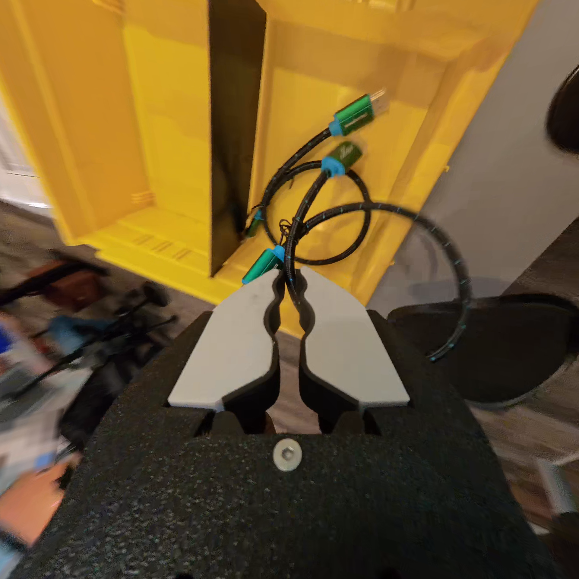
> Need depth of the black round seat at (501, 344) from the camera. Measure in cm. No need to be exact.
About 20 cm
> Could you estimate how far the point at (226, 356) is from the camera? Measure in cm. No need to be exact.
About 8 cm
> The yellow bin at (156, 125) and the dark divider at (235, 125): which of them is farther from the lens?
The yellow bin
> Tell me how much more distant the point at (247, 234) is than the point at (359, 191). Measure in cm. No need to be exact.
About 4 cm
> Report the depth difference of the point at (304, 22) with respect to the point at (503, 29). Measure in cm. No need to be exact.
About 5 cm
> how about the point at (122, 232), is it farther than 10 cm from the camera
Yes
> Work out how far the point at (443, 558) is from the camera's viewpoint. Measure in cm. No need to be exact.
About 4 cm
